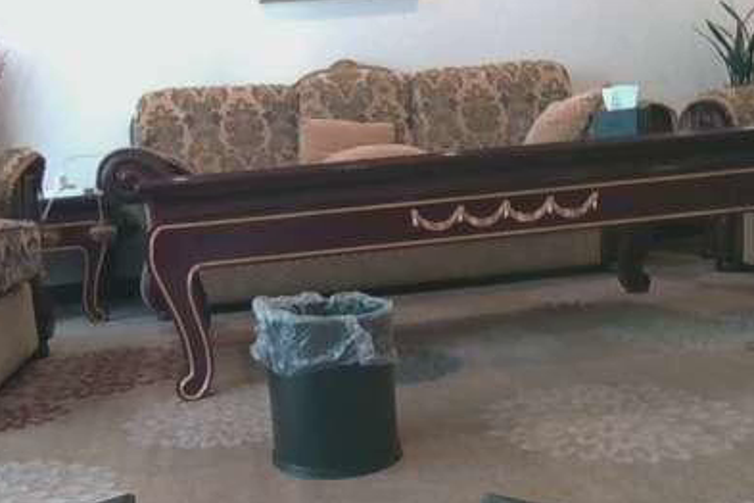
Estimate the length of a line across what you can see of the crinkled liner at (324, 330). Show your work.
Physical size ≈ 21.8 cm
Edge pixels: (256, 338), (389, 323)
Apparent size = √((389 − 256)² + (338 − 323)²) = 134 px
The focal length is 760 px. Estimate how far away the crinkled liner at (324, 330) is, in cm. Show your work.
Distance = focal length × physical size / apparent size = 760 × 21.8 / 134 = 123.6 cm
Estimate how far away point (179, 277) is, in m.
1.733
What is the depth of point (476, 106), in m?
3.509
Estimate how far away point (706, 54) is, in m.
3.877
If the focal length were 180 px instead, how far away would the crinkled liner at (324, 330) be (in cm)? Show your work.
Distance = focal length × physical size / apparent size = 180 × 21.8 / 134 = 29.3 cm
